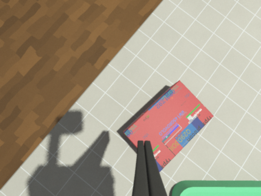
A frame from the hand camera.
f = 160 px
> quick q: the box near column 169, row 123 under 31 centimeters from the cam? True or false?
true
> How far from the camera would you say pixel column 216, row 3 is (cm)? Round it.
33 centimeters
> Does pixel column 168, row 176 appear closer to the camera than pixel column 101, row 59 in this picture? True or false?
true
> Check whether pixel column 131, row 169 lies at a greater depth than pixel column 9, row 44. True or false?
false
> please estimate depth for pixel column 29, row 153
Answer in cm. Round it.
101 centimeters
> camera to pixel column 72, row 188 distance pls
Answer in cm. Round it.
26 centimeters
